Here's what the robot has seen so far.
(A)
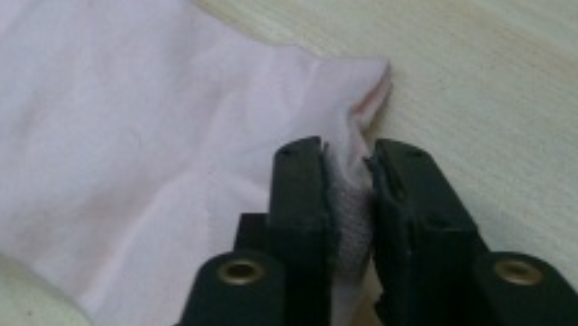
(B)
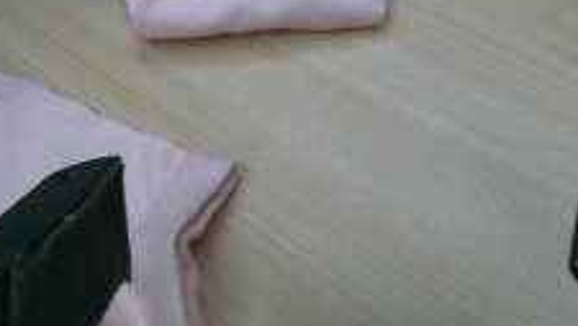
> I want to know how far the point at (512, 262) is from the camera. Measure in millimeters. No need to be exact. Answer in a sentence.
Relative to the camera, the point at (512, 262) sits at a depth of 137 millimetres.
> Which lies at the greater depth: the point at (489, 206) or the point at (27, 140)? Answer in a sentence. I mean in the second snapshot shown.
Of the point at (489, 206) and the point at (27, 140), the more distant from the viewpoint is the point at (27, 140).
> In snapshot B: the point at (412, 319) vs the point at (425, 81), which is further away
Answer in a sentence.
Of the pair the point at (412, 319) and the point at (425, 81), the one farther out is the point at (425, 81).
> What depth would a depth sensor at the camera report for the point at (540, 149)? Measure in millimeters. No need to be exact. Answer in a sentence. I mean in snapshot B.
The distance from the camera to the point at (540, 149) is 150 millimetres.
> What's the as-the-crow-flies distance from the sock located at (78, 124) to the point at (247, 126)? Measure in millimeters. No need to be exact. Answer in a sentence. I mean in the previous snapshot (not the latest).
The real-world distance between the sock located at (78, 124) and the point at (247, 126) is approximately 37 millimetres.
